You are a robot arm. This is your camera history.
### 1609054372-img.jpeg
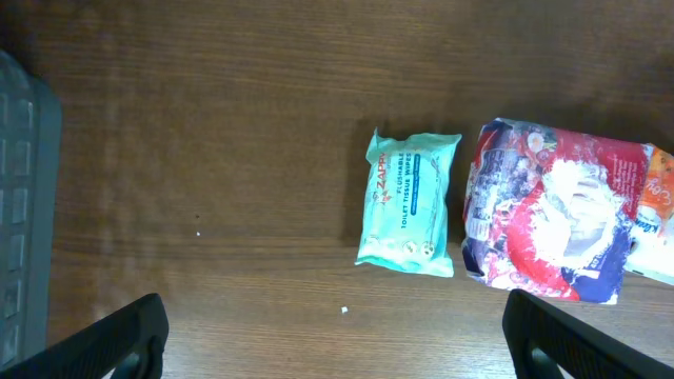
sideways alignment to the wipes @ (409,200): 0.058 m right.
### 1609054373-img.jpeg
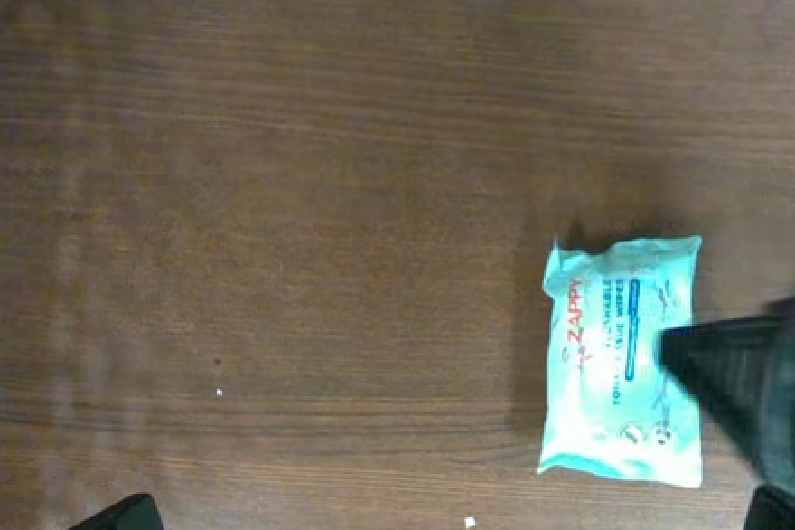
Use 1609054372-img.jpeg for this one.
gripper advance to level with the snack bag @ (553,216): 0.152 m.
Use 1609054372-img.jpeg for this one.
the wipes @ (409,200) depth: 0.278 m.
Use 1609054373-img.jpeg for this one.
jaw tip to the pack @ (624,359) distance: 0.202 m.
